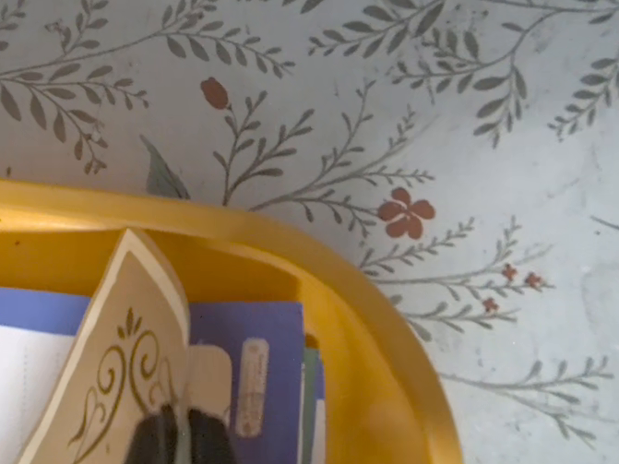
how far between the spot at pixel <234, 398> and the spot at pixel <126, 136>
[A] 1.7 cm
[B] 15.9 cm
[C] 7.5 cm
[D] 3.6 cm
[C] 7.5 cm
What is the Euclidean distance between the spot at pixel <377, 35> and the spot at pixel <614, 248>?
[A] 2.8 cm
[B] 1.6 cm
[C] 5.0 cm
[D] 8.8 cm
[D] 8.8 cm
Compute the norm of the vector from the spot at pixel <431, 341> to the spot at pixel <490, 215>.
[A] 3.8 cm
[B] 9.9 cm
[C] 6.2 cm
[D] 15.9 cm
[A] 3.8 cm
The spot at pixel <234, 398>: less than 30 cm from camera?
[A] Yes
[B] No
[A] Yes
